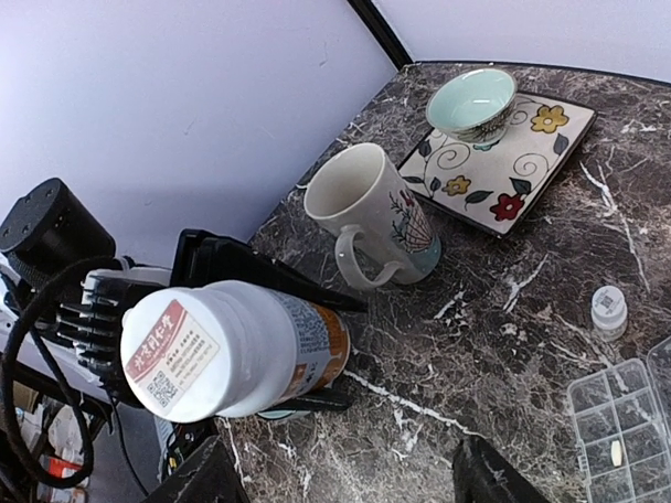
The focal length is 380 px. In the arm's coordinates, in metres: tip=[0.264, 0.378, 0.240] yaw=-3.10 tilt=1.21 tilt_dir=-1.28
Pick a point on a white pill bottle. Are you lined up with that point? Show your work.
White pill bottle: pixel (226, 348)
Spot straight below the gripper: (510, 487)
Offset right in the image ≈ -0.015 m
Offset up in the image ≈ 0.025 m
Image right, in the arm's axes = (cos(yaw), sin(yaw)) = (cos(-3.10), sin(-3.10)) = (-0.999, -0.042)
Image up, in the arm's axes = (-sin(yaw), cos(yaw)) = (0.042, -0.999)
Move = offset right × image right + offset up × image up = -0.015 × (-0.999, -0.042) + 0.025 × (0.042, -0.999) = (0.016, -0.024) m
New position = tip + move = (0.264, 0.378) + (0.016, -0.024) = (0.280, 0.354) m
Distance to move = √(0.016² + (-0.024)²) = 0.029 m
Lined up (within 0.02 m)? 0.029 ≥ 0.02, so no
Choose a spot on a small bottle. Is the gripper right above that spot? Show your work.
Small bottle: pixel (609, 309)
Spot straight below the gripper: (510, 487)
Offset right in the image ≈ 0.108 m
Offset up in the image ≈ 0.098 m
Image right, in the arm's axes = (cos(yaw), sin(yaw)) = (cos(-3.10), sin(-3.10)) = (-0.999, -0.042)
Image up, in the arm's axes = (-sin(yaw), cos(yaw)) = (0.042, -0.999)
Move = offset right × image right + offset up × image up = 0.108 × (-0.999, -0.042) + 0.098 × (0.042, -0.999) = (-0.104, -0.102) m
New position = tip + move = (0.264, 0.378) + (-0.104, -0.102) = (0.160, 0.276) m
Distance to move = √((-0.104)² + (-0.102)²) = 0.146 m
Lined up (within 0.02 m)? 0.146 ≥ 0.02, so no
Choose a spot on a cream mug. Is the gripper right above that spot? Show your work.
Cream mug: pixel (357, 182)
Spot straight below the gripper: (510, 487)
Offset right in the image ≈ -0.063 m
Offset up in the image ≈ 0.286 m
Image right, in the arm's axes = (cos(yaw), sin(yaw)) = (cos(-3.10), sin(-3.10)) = (-0.999, -0.042)
Image up, in the arm's axes = (-sin(yaw), cos(yaw)) = (0.042, -0.999)
Move = offset right × image right + offset up × image up = -0.063 × (-0.999, -0.042) + 0.286 × (0.042, -0.999) = (0.075, -0.283) m
New position = tip + move = (0.264, 0.378) + (0.075, -0.283) = (0.339, 0.095) m
Distance to move = √(0.075² + (-0.283)²) = 0.293 m
Lined up (within 0.02 m)? 0.293 ≥ 0.02, so no
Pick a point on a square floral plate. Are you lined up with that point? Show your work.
Square floral plate: pixel (489, 186)
Spot straight below the gripper: (510, 487)
Offset right in the image ≈ 0.054 m, after correcting for the viewing angle (in raw pixels, the point is left of the landing spot)
Offset up in the image ≈ 0.304 m
Image right, in the arm's axes = (cos(yaw), sin(yaw)) = (cos(-3.10), sin(-3.10)) = (-0.999, -0.042)
Image up, in the arm's axes = (-sin(yaw), cos(yaw)) = (0.042, -0.999)
Move = offset right × image right + offset up × image up = 0.054 × (-0.999, -0.042) + 0.304 × (0.042, -0.999) = (-0.041, -0.306) m
New position = tip + move = (0.264, 0.378) + (-0.041, -0.306) = (0.223, 0.072) m
Distance to move = √((-0.041)² + (-0.306)²) = 0.309 m
Lined up (within 0.02 m)? 0.309 ≥ 0.02, so no
